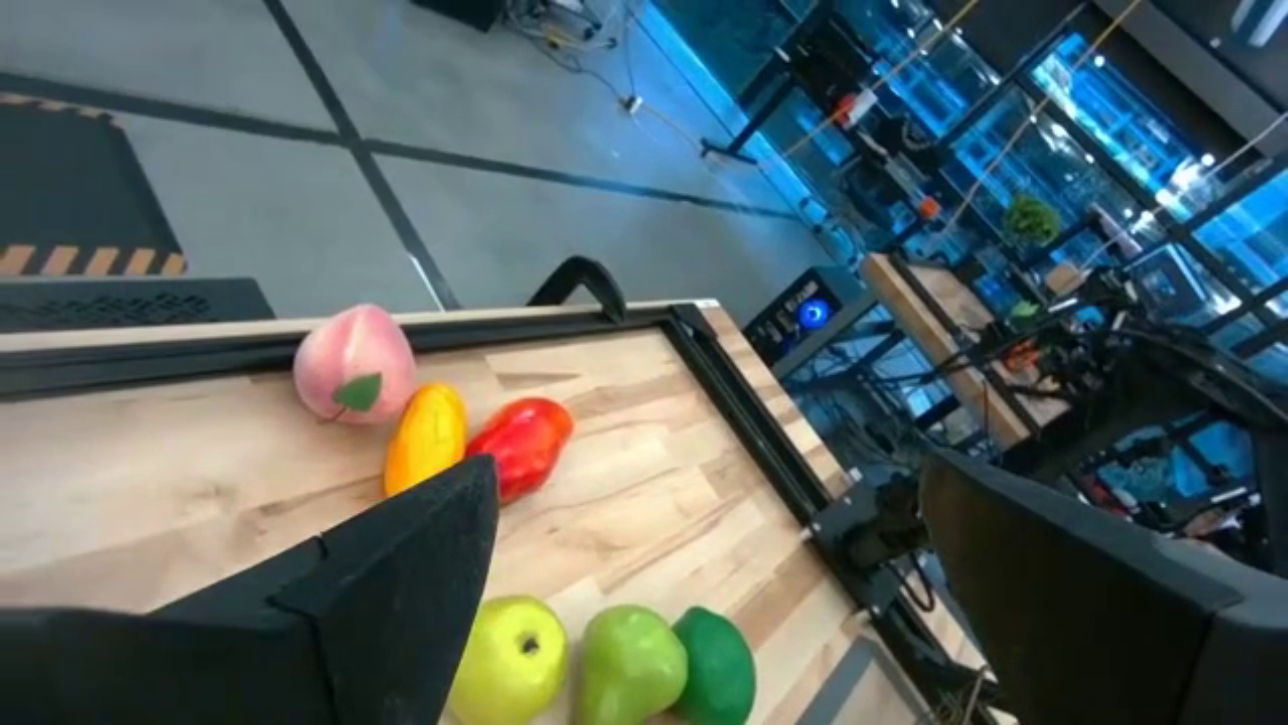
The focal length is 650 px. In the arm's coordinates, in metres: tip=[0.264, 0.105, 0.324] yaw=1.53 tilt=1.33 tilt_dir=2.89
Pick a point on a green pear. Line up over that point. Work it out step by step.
Green pear: pixel (632, 651)
Spot straight below the gripper: below the picture
Offset right in the picture ≈ 0.192 m
Offset up in the picture ≈ 0.147 m
Picture right, in the arm's axes = (cos(yaw), sin(yaw)) = (cos(1.53), sin(1.53)) = (0.041, 0.999)
Picture up, in the arm's axes = (-sin(yaw), cos(yaw)) = (-0.999, 0.041)
Move = offset right × picture right + offset up × picture up = 0.192 × (0.041, 0.999) + 0.147 × (-0.999, 0.041) = (-0.139, 0.198) m
Target = tip + move = (0.264, 0.105) + (-0.139, 0.198) = (0.125, 0.303) m
Length of the move = √((-0.139)² + 0.198²) = 0.242 m
Lined up already (within 0.02 m)? 0.242 ≥ 0.02, so no
